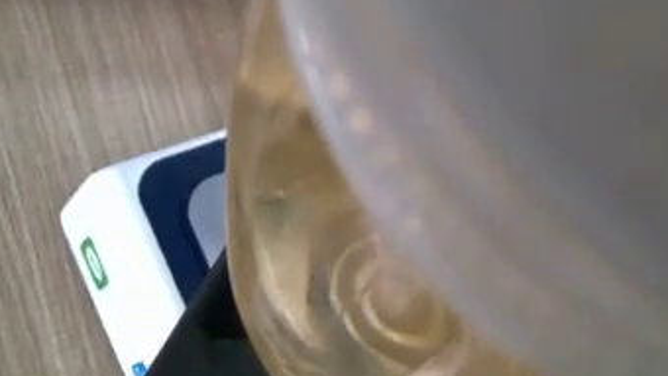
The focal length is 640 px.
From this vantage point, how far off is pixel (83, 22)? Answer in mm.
Pixel (83, 22) appears at a camera distance of 282 millimetres.

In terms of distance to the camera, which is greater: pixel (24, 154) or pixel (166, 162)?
Of pixel (24, 154) and pixel (166, 162), the more distant from the viewpoint is pixel (24, 154).

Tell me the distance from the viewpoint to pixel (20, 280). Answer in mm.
The image puts pixel (20, 280) at a depth of 246 millimetres.

